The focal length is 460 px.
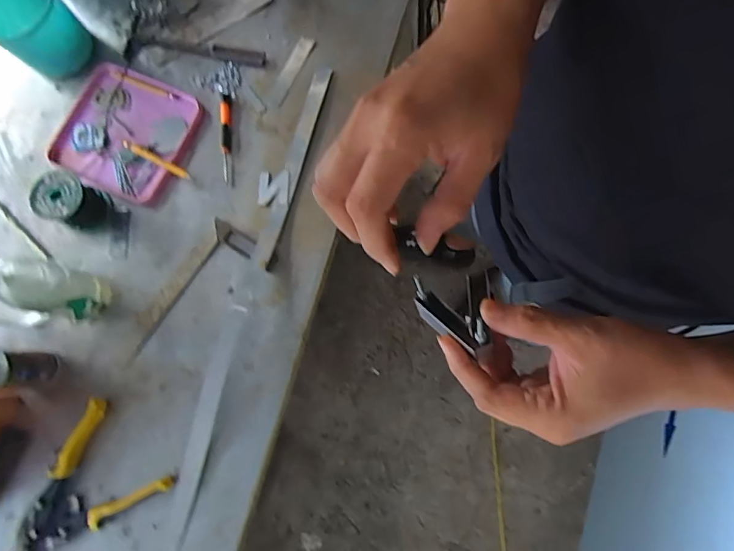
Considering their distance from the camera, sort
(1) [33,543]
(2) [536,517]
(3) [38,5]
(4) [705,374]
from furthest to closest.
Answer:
(2) [536,517]
(3) [38,5]
(1) [33,543]
(4) [705,374]

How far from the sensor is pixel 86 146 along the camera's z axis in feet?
2.47

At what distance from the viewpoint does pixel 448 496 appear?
1289 millimetres

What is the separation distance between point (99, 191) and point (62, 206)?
2.47 inches

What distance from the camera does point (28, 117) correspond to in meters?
0.78

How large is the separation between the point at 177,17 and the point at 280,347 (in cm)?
56.2

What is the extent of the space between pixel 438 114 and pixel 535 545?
138.8 cm

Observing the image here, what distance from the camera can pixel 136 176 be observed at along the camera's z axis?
0.73 meters

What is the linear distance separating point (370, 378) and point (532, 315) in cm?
113.5

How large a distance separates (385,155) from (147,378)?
1.900ft

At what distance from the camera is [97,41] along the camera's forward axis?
0.80 m

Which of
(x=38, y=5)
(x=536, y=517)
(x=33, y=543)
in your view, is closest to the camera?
(x=33, y=543)

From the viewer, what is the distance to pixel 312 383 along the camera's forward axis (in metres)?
1.40

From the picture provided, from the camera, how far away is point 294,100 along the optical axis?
2.434ft

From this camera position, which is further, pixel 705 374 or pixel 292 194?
pixel 292 194

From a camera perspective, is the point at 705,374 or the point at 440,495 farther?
the point at 440,495

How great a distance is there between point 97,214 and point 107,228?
0.02m

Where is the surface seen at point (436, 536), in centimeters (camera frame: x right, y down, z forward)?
(19.6, 72.5, 127.4)

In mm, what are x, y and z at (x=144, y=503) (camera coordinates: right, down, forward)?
(-293, 304, 649)

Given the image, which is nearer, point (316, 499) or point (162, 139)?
point (162, 139)

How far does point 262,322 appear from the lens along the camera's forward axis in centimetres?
67.9

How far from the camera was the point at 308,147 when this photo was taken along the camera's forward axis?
72.6 centimetres

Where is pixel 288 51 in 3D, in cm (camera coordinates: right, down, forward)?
(-12.2, -35.6, 75.2)
